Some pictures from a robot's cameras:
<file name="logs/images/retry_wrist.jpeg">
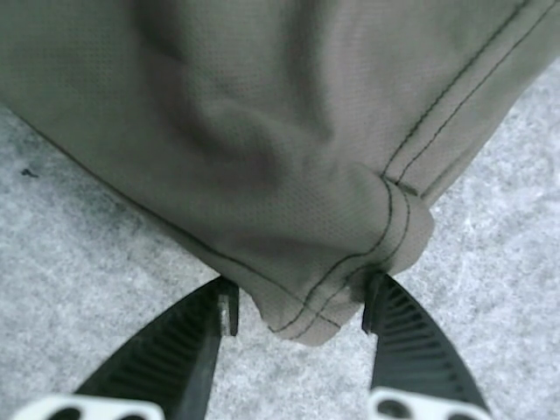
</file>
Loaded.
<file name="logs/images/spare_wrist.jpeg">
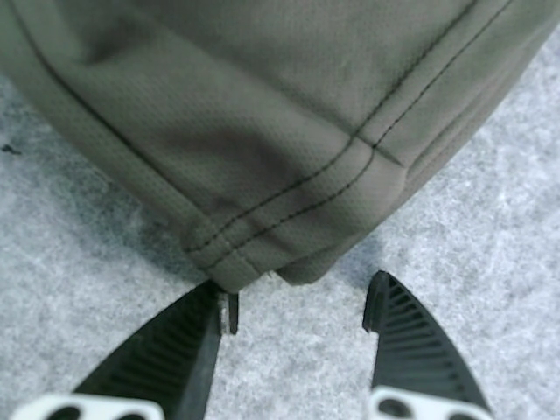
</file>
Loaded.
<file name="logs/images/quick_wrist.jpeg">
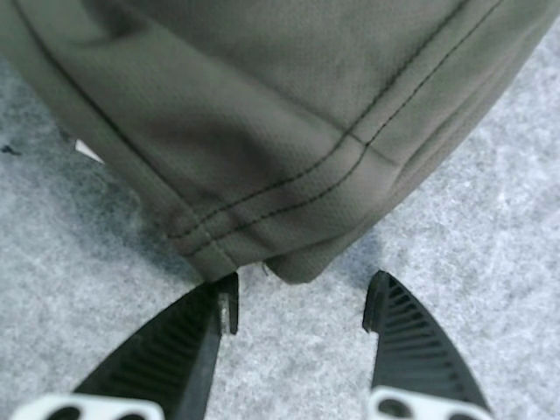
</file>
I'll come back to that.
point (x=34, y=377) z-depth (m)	0.127
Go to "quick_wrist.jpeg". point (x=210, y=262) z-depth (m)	0.108
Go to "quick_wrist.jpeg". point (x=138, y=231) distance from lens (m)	0.123
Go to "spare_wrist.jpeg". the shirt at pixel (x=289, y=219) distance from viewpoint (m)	0.098
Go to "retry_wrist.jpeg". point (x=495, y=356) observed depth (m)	0.145
